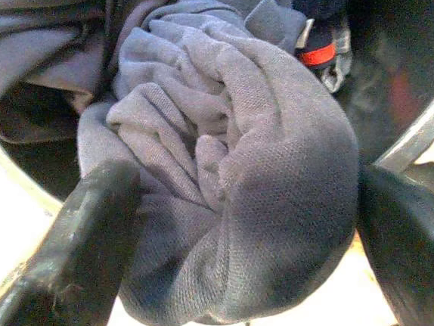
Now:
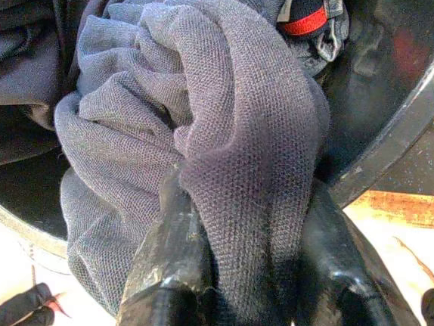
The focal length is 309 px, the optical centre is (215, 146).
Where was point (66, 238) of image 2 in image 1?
hidden
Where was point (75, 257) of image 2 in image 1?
hidden
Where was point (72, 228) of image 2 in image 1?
hidden
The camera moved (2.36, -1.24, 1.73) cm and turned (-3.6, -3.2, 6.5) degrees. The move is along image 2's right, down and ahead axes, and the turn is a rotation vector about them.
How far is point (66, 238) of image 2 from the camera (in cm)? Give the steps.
Match in image 1: hidden, so can't triangulate
Depth by eye ≈ 15.7 cm
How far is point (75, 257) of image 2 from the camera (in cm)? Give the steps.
Match in image 1: hidden, so can't triangulate
Depth by eye ≈ 11.0 cm
